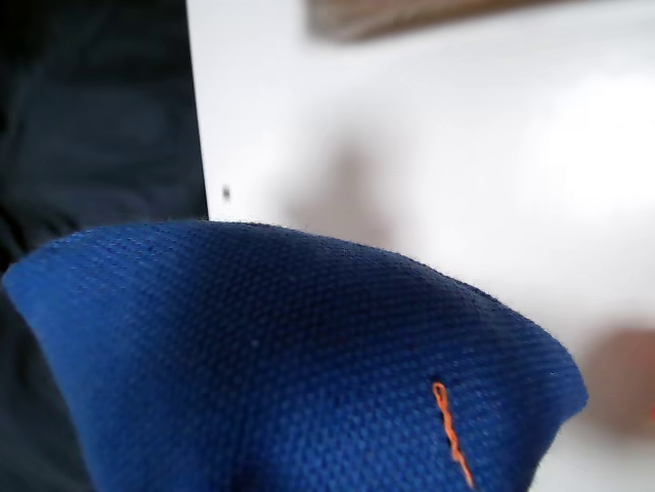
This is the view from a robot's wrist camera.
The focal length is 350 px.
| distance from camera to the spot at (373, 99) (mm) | 220 |
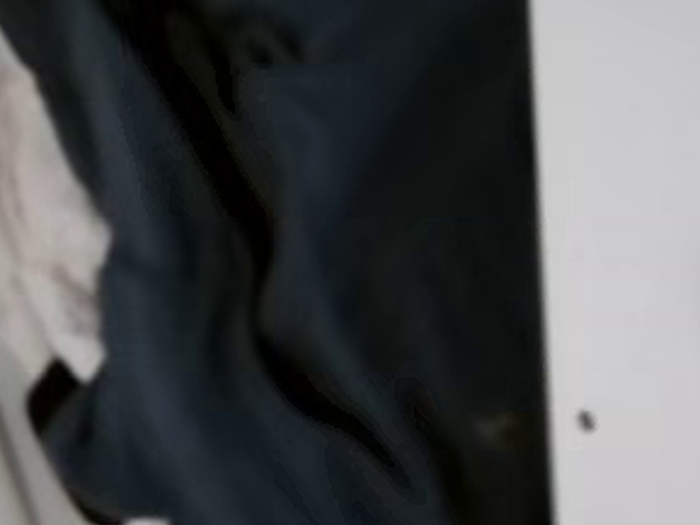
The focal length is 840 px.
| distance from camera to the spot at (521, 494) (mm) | 409 |
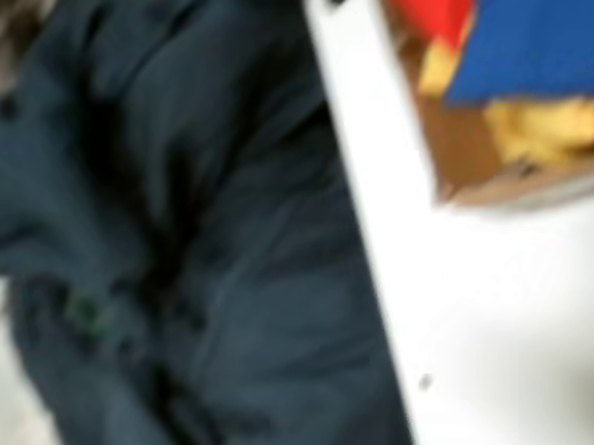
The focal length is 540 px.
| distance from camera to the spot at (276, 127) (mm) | 446 |
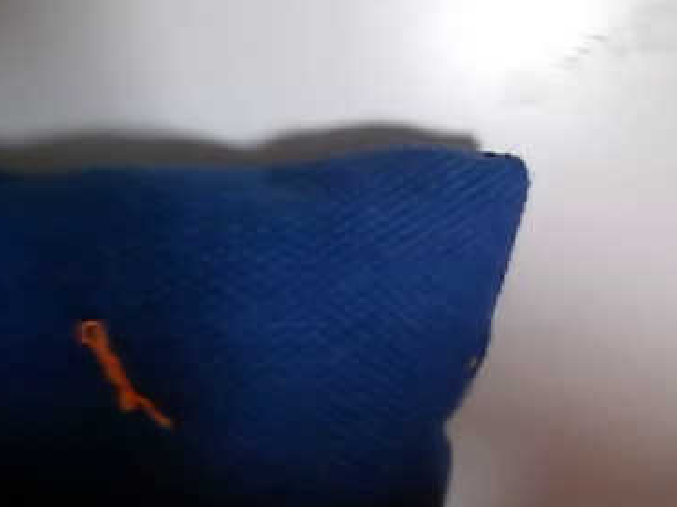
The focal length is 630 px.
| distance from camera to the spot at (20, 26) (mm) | 75 |
